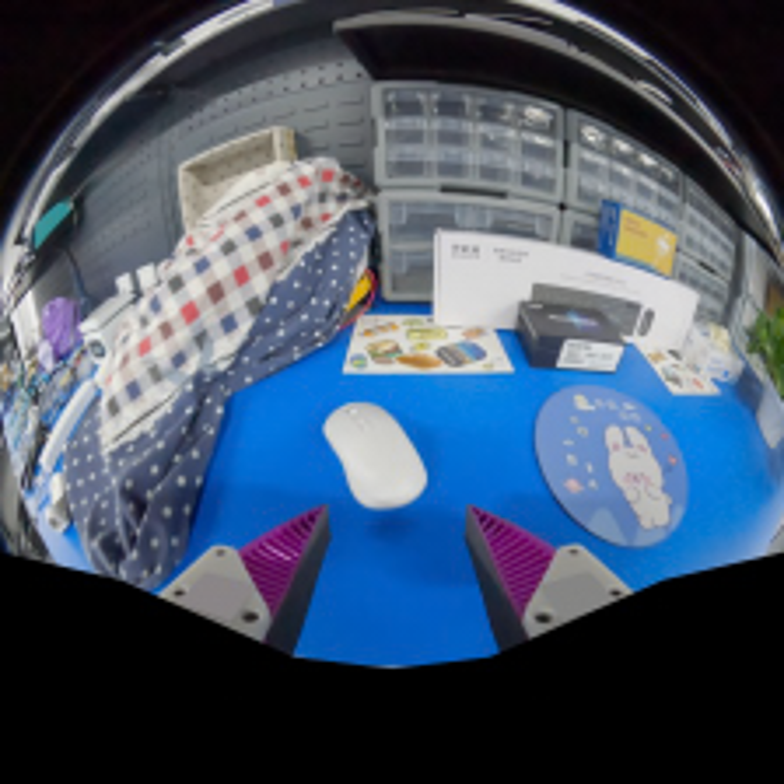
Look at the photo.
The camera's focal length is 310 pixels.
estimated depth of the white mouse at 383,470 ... 23.7 cm
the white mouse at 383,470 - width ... 5.8 cm
